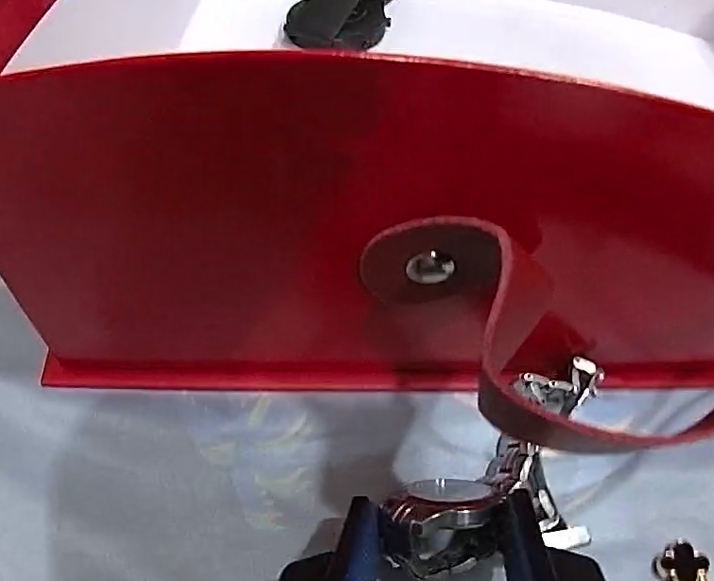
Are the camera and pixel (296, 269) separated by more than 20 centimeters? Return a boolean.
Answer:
False
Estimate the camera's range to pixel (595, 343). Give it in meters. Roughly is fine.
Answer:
Somewhere near 0.14 meters.
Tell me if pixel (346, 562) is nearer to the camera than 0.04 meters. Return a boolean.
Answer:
False
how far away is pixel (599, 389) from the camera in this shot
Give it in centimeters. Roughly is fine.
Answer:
Looks like 15 centimeters.
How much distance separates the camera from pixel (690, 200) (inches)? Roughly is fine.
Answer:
Roughly 4 inches.
